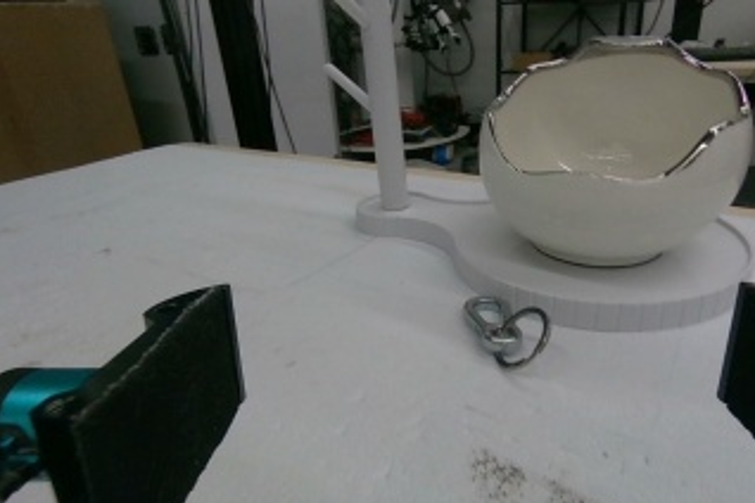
**teleop here, will the bowl fit between the pads at 5.6 cm open?**
no

